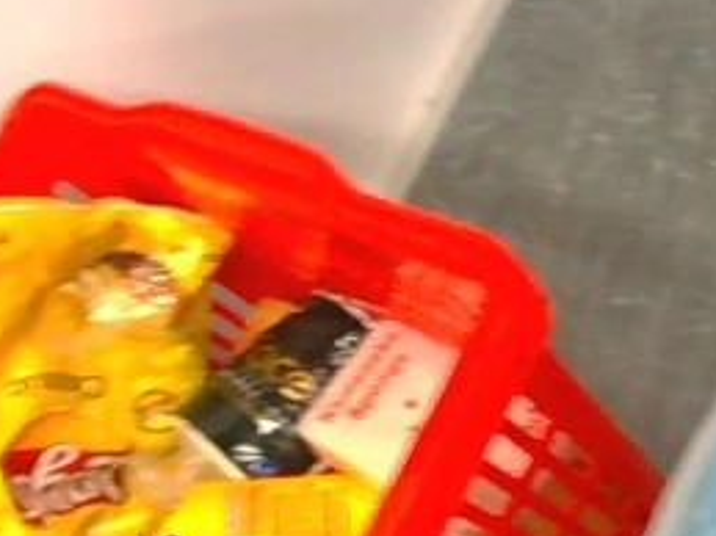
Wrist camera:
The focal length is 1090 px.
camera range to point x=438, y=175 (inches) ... 27
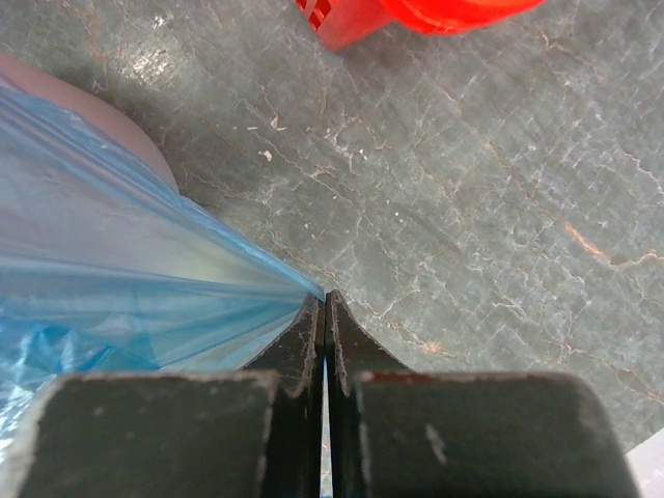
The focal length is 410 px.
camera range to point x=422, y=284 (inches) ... 14
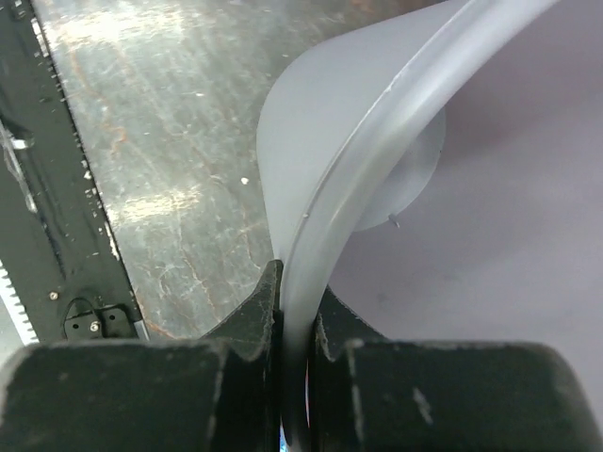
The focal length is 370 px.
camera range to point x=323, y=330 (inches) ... 3
